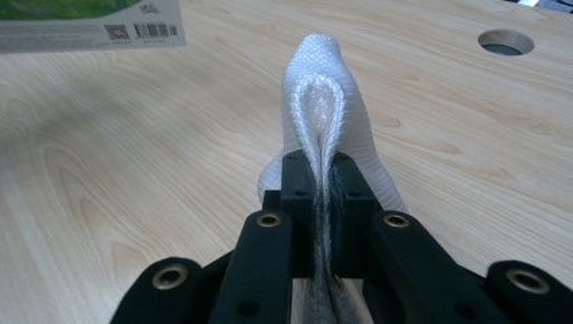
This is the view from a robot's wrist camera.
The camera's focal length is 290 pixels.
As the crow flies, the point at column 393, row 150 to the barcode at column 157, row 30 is eight inches.
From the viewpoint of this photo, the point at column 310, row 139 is four inches away.
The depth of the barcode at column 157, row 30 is nine inches.
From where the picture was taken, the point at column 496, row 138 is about nine inches away.
